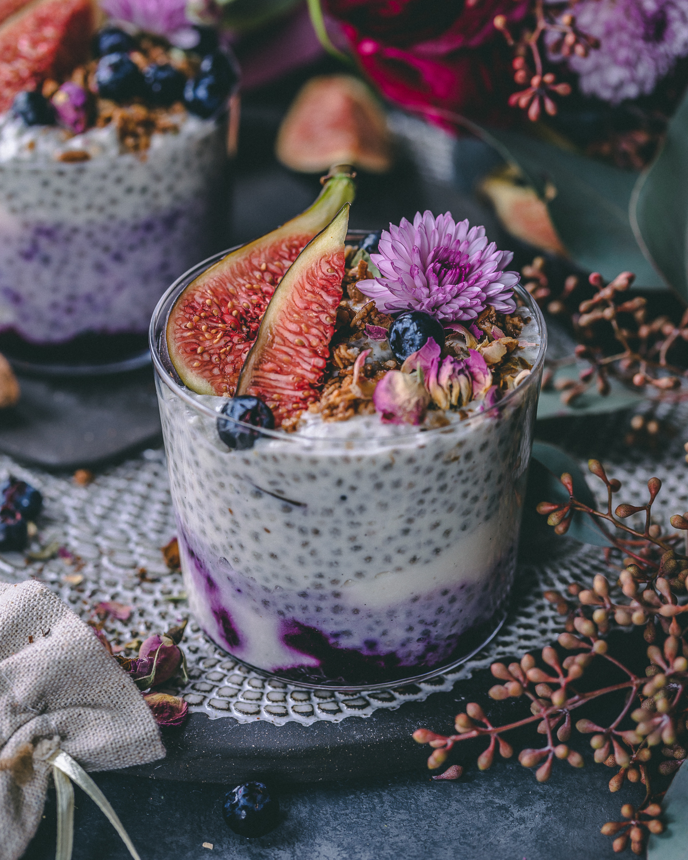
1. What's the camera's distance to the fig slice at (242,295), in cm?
32.1 centimetres
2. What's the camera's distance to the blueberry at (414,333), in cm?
29.0 centimetres
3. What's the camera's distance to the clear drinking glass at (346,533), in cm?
28.5 centimetres
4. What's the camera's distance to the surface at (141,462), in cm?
39.1 centimetres
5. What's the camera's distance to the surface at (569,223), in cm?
38.3 centimetres
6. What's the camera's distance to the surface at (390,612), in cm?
29.9 centimetres
